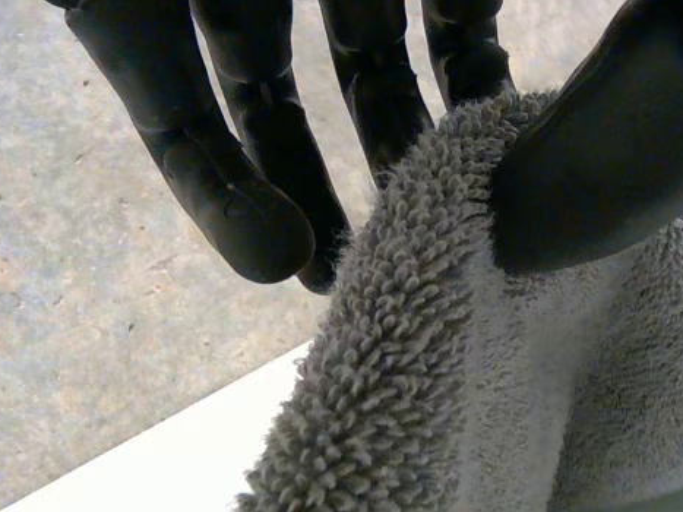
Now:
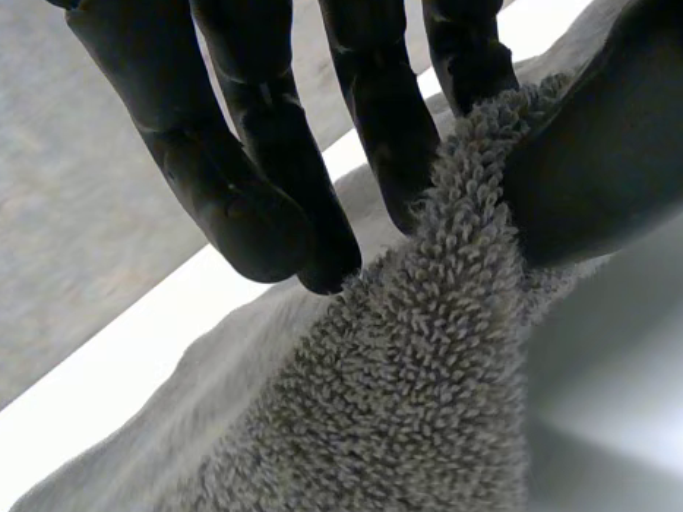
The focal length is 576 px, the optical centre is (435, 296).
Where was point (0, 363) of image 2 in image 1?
[130, 401]
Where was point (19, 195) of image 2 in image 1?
[189, 252]
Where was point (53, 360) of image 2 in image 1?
[174, 408]
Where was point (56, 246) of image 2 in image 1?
[206, 303]
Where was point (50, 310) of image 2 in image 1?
[184, 361]
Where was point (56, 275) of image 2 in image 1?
[198, 330]
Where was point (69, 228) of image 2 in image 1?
[221, 289]
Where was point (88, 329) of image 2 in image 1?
[211, 386]
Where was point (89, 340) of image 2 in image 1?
[210, 396]
